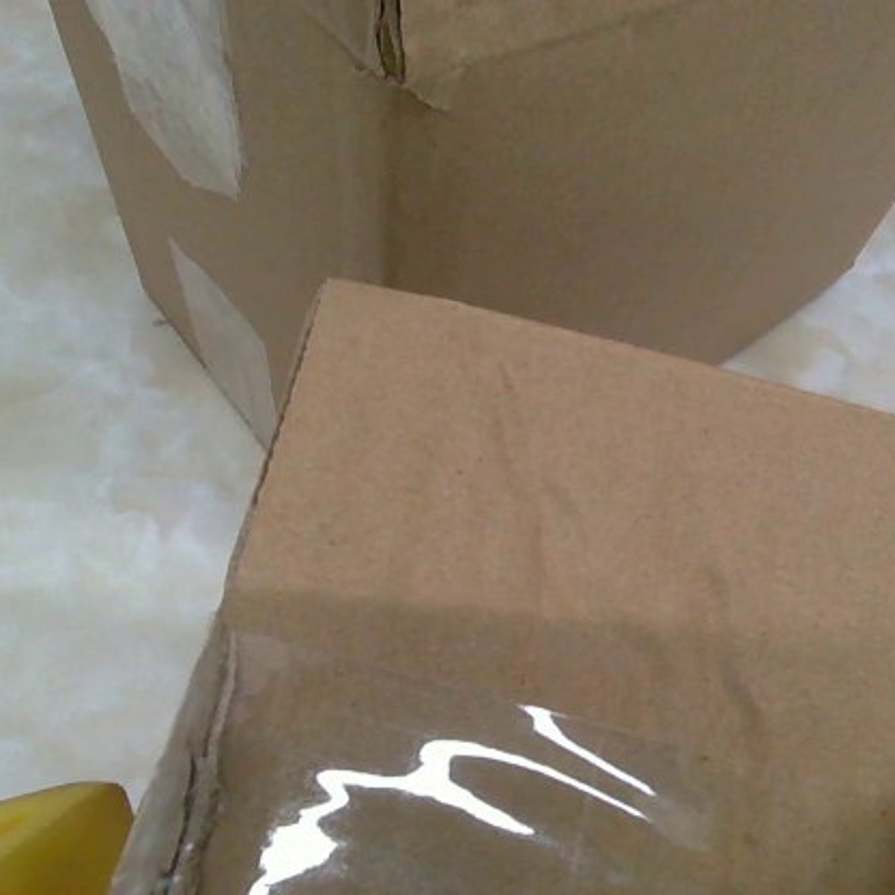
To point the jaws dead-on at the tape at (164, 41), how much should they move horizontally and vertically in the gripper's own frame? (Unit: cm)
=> It's 6.4 cm left and 8.3 cm up in the gripper's frame.
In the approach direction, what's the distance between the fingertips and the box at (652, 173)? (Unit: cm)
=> 10.0 cm forward.
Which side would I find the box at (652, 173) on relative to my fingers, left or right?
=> Pretty sure it's right.
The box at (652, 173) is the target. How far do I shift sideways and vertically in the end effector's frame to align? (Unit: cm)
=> To center the box at (652, 173) on the tool axis, the gripper moves 2.1 cm right and 6.2 cm up.
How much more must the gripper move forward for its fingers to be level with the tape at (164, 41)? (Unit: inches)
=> Close to 3.8 in.
